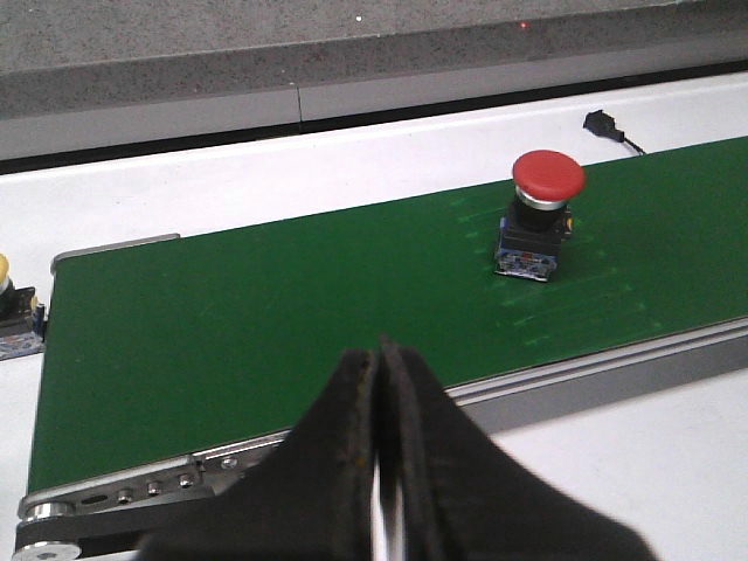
How wide does the red round cap measure?
A) 0.7 in
B) 1.4 in

B

Can you tell how far the red round cap is from the camera?
A) 11.9 in
B) 6.9 in
C) 20.6 in
D) 4.0 in

A

Give me the direct distance from the green conveyor belt located at column 193, row 344 to the red round cap located at column 546, row 174.
A) 14.9 in
B) 8.4 in

B

